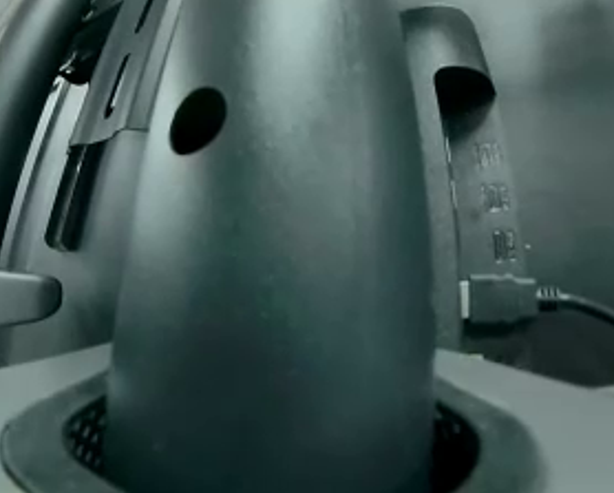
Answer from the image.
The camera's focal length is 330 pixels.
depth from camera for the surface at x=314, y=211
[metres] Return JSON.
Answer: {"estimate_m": 0.06}
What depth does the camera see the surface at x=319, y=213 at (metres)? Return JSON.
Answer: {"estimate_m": 0.06}
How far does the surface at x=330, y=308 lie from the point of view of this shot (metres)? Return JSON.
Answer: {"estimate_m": 0.06}
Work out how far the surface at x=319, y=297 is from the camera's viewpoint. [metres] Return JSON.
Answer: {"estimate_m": 0.06}
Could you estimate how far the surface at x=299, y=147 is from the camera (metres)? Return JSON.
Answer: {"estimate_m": 0.06}
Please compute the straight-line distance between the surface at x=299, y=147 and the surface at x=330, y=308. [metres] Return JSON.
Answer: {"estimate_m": 0.03}
